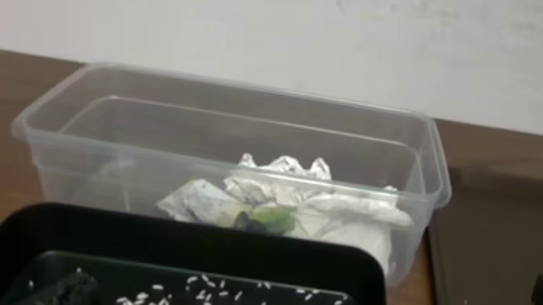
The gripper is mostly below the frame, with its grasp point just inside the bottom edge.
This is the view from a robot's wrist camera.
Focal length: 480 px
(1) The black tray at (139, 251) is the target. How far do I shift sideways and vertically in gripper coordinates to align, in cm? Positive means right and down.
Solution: -13.6, 17.4
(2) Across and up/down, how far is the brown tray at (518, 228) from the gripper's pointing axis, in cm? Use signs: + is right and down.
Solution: 19.8, 21.9
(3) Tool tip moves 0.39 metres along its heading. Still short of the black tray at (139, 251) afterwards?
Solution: No
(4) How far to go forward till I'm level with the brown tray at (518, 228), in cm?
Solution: 30.1
